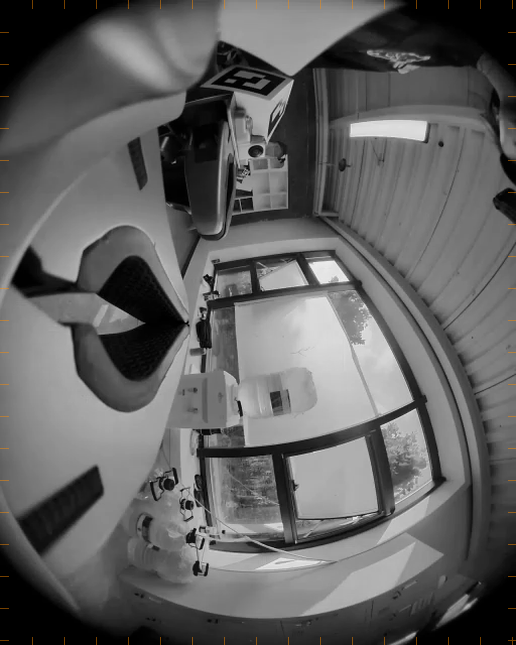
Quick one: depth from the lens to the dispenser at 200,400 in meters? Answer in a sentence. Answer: The camera is 0.75 m from the dispenser at 200,400.
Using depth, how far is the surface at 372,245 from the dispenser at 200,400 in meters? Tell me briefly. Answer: ~2.88 m
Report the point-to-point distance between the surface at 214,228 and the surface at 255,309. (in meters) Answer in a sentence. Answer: I get 1.87 m.
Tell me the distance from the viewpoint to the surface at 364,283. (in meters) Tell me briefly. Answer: Depth: 1.96 m.
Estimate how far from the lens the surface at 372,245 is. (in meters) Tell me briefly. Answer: Maybe 1.92 m.
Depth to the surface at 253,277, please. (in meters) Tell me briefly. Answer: Somewhere near 2.30 m.
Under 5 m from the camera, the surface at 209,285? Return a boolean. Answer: True
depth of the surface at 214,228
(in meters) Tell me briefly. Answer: Looks like 0.11 m.
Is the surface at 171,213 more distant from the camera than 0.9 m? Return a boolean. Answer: True
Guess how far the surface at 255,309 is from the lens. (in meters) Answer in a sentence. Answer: It's 1.98 m away.
